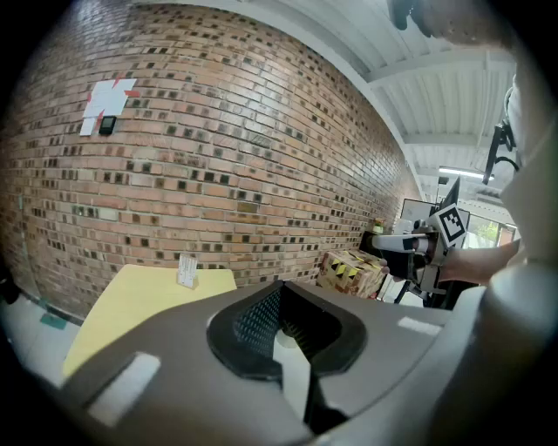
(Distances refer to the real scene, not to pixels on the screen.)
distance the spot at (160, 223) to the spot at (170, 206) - 0.101 meters
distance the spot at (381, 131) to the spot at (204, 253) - 2.126 meters
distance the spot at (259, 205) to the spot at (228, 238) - 0.249 meters
